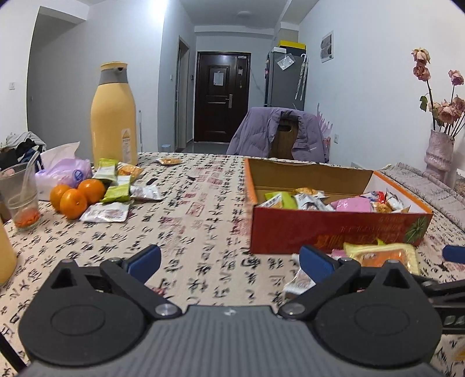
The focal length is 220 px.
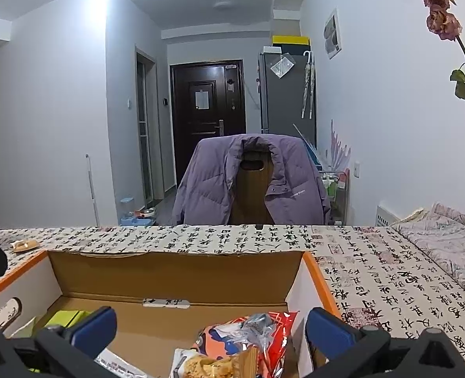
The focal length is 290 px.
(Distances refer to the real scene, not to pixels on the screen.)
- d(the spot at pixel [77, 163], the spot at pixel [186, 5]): 96.4 inches
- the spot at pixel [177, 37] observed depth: 163.9 inches
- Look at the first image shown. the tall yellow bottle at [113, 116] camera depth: 18.8 inches
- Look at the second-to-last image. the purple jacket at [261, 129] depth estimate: 47.9 inches
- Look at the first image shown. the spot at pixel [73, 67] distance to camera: 84.0 inches
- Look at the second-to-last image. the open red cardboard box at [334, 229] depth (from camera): 9.9 inches
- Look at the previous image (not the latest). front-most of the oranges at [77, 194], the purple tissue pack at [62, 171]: the oranges
